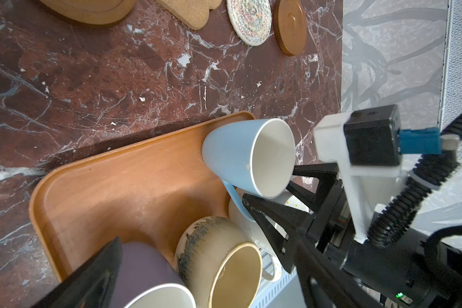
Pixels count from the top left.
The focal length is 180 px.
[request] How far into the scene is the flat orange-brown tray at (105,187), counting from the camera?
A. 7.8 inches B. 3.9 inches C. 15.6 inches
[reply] A. 7.8 inches
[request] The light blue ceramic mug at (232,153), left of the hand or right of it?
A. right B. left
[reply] A. right
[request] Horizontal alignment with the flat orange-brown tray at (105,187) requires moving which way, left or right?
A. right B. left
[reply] B. left
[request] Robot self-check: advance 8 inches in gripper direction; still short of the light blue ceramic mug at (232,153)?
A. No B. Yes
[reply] A. No
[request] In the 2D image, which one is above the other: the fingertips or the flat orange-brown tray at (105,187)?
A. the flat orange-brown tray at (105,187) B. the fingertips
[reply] A. the flat orange-brown tray at (105,187)
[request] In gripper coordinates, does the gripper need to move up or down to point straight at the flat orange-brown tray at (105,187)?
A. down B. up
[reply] A. down
